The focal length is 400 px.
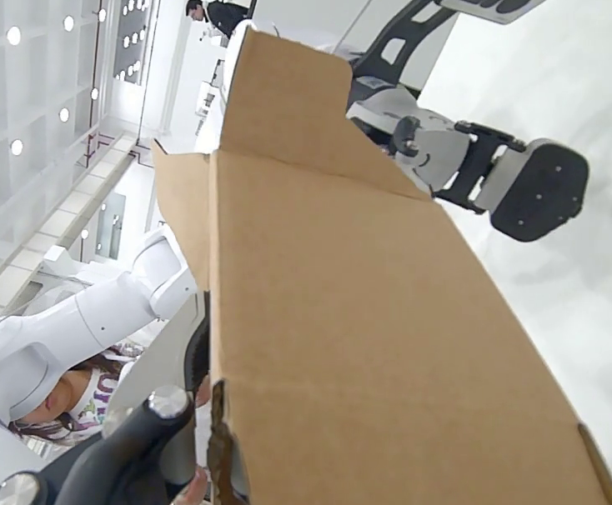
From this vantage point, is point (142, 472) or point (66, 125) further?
point (66, 125)

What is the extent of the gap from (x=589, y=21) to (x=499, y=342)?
0.36 metres

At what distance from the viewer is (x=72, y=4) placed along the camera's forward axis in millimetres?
5287

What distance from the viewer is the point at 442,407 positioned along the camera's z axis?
0.07 metres

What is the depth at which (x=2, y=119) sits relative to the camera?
4.53 m

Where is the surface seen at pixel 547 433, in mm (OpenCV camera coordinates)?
(47, 35, 81)

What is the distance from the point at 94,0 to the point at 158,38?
1.16 m

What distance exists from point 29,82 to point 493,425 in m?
6.54

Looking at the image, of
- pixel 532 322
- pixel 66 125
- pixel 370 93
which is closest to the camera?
pixel 370 93

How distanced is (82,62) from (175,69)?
4.929ft

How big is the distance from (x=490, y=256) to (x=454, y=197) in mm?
123

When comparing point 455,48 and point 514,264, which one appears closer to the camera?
point 514,264

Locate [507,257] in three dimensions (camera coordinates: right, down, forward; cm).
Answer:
(16.8, 0.3, 36.3)

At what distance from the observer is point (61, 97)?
5.52 meters

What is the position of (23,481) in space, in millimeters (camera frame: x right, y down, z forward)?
(-50, 41, 59)

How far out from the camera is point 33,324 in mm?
468

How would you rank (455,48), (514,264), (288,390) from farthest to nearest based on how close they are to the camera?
(455,48) > (514,264) > (288,390)

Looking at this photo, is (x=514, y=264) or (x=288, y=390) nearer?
(x=288, y=390)

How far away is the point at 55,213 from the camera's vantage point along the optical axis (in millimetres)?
5699

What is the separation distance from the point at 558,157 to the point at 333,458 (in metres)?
0.25

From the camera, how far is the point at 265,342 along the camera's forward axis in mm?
69

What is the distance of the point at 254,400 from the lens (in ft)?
0.20

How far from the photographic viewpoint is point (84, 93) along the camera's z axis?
20.075 ft
